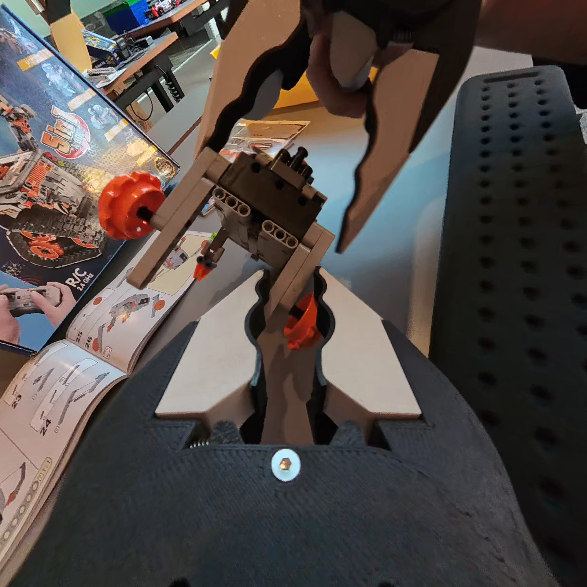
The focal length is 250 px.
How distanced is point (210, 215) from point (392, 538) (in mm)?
367

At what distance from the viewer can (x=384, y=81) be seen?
0.120 m

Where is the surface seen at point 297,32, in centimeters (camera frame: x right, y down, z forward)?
(0.2, -12.5, 11.8)

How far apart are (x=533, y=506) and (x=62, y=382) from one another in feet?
1.149

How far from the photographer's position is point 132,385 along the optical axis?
0.232ft

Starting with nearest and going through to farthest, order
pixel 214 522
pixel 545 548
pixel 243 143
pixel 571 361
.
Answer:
pixel 214 522 → pixel 545 548 → pixel 571 361 → pixel 243 143

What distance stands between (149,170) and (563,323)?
47.4 cm

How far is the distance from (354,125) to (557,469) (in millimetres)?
418

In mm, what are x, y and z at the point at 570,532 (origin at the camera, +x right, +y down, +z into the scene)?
(118, 102, 105)

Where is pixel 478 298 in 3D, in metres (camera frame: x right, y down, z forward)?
(0.125, 0.003, 0.166)

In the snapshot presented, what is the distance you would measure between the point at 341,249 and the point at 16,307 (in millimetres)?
331

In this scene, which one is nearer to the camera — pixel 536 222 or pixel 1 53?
pixel 536 222

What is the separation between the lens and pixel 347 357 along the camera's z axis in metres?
0.079

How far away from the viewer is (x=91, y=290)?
32.9cm

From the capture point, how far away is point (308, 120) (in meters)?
0.416

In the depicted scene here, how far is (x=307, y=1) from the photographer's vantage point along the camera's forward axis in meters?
0.127

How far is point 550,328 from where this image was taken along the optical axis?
0.146 m

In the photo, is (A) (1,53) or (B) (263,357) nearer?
(B) (263,357)

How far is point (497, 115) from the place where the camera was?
256 mm

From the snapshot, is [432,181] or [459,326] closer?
[459,326]

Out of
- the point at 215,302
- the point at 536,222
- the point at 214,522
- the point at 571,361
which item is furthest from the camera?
the point at 215,302

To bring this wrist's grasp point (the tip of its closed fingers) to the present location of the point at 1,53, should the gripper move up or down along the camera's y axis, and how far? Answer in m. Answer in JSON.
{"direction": "up", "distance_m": 0.244}

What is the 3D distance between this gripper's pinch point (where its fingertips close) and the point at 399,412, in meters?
0.104

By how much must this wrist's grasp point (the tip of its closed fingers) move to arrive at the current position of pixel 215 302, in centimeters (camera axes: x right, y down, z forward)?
(-8.0, 2.4, 10.5)

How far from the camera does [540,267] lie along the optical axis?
0.165m

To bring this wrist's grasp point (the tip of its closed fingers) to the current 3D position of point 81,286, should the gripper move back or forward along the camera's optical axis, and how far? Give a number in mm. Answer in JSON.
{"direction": "forward", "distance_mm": 139}

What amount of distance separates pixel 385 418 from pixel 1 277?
1.210 feet
